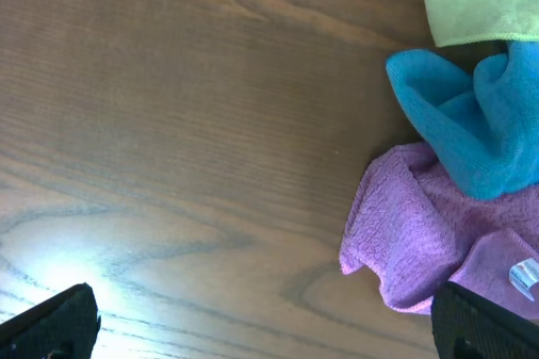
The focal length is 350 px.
Question: Fingertips to the white tag: how far, in inches?
Answer: 11.3 inches

Question: Moving forward 8 inches along where it's aimed, does the hand stay short of the cloth at x=509, y=124?
Answer: no

Question: To get the tool pointing straight at the cloth at x=509, y=124, which way do I go and by how much, in inches?
Answer: right 6.7 inches, up 0.4 inches

